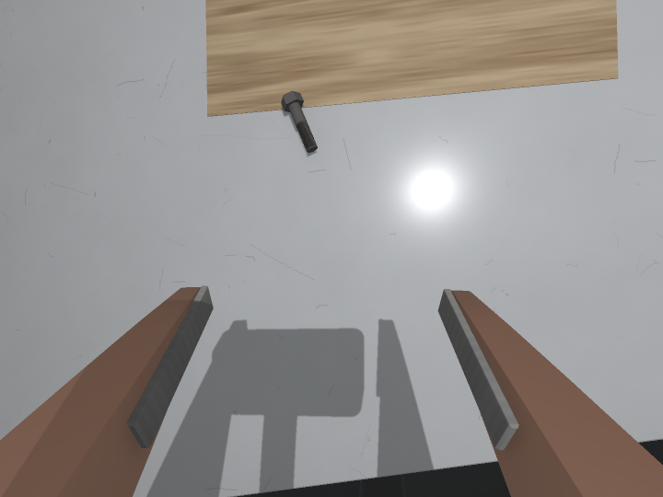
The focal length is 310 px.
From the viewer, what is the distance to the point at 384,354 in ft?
0.66

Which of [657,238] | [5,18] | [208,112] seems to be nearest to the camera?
[657,238]

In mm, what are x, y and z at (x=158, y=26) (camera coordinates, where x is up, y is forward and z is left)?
(163, 227, 126)

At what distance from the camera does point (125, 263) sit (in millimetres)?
230

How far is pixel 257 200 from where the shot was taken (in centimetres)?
21.4

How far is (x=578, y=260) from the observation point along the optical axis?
0.597 ft

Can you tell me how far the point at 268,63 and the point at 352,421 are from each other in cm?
24.7

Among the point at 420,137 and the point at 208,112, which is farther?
the point at 208,112

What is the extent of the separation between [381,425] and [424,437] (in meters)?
0.03

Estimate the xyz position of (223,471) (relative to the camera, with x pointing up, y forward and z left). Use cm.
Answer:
(-15.6, 21.7, 7.6)

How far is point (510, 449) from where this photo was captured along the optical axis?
64 millimetres

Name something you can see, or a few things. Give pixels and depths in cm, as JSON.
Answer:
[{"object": "bolt", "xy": [295, 107], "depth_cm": 19.9}]

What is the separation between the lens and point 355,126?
0.20m

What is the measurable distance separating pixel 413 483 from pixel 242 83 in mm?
1087

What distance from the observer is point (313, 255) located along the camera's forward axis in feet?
0.68

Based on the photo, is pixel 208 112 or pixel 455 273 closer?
pixel 455 273

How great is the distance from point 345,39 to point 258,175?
10.6 centimetres

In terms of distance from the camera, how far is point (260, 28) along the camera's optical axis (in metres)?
0.21
